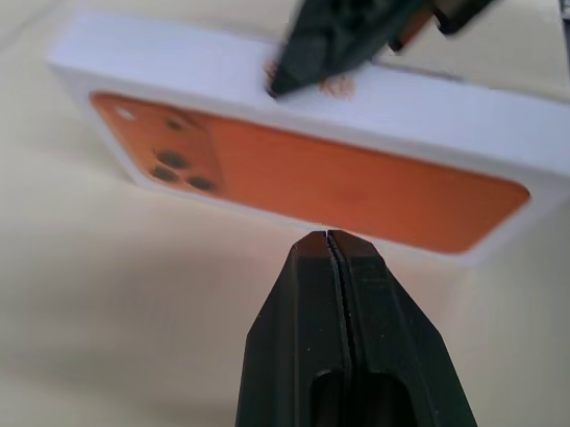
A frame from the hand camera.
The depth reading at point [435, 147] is 0.124 m.
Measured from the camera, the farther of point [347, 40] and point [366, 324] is point [347, 40].
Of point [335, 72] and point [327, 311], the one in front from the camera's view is point [327, 311].
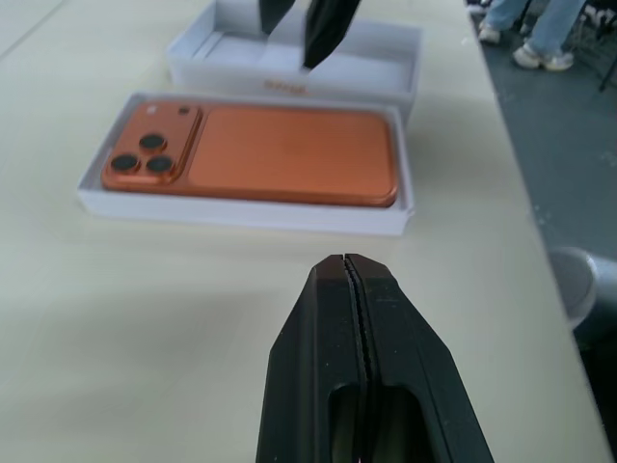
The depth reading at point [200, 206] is 0.200 m.
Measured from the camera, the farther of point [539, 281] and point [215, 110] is point [215, 110].
